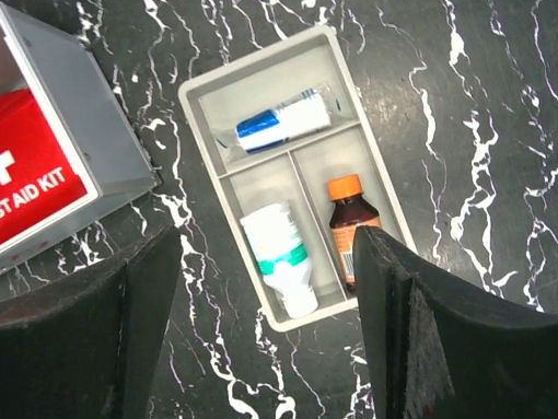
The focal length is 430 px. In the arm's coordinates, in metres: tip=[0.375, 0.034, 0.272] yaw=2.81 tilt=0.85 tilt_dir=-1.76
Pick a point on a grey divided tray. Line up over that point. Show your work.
Grey divided tray: pixel (292, 172)
Spot straight below the gripper: (315, 190)
Error right in the image ~ -0.022 m
Error up in the image ~ 0.017 m
Image right, in the arm's axes = (cos(yaw), sin(yaw)) = (cos(2.81), sin(2.81)) = (-0.946, 0.326)
Image up, in the arm's axes = (-sin(yaw), cos(yaw)) = (-0.326, -0.946)
Move = error right * image right + error up * image up = -0.022 * (-0.946, 0.326) + 0.017 * (-0.326, -0.946) = (0.015, -0.023) m
Goal = tip + move = (0.375, 0.034) + (0.015, -0.023) = (0.390, 0.011) m
Length of the move = sqrt(0.015**2 + (-0.023)**2) = 0.027 m
Already lined up (within 0.02 m)? 0.027 >= 0.02, so no
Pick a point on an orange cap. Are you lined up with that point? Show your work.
Orange cap: pixel (346, 186)
Spot straight below the gripper: (315, 190)
Error right in the image ~ 0.029 m
Error up in the image ~ 0.006 m
Image right, in the arm's axes = (cos(yaw), sin(yaw)) = (cos(2.81), sin(2.81)) = (-0.946, 0.326)
Image up, in the arm's axes = (-sin(yaw), cos(yaw)) = (-0.326, -0.946)
Move = error right * image right + error up * image up = 0.029 * (-0.946, 0.326) + 0.006 * (-0.326, -0.946) = (-0.029, 0.004) m
Goal = tip + move = (0.375, 0.034) + (-0.029, 0.004) = (0.346, 0.038) m
Length of the move = sqrt((-0.029)**2 + 0.004**2) = 0.029 m
Lined up (within 0.02 m)? 0.029 >= 0.02, so no
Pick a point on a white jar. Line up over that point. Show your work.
White jar: pixel (285, 265)
Spot straight below the gripper: (315, 190)
Error right in the image ~ -0.022 m
Error up in the image ~ -0.062 m
Image right, in the arm's axes = (cos(yaw), sin(yaw)) = (cos(2.81), sin(2.81)) = (-0.946, 0.326)
Image up, in the arm's axes = (-sin(yaw), cos(yaw)) = (-0.326, -0.946)
Move = error right * image right + error up * image up = -0.022 * (-0.946, 0.326) + (-0.062) * (-0.326, -0.946) = (0.041, 0.051) m
Goal = tip + move = (0.375, 0.034) + (0.041, 0.051) = (0.416, 0.085) m
Length of the move = sqrt(0.041**2 + 0.051**2) = 0.065 m
Already lined up (within 0.02 m)? 0.065 >= 0.02, so no
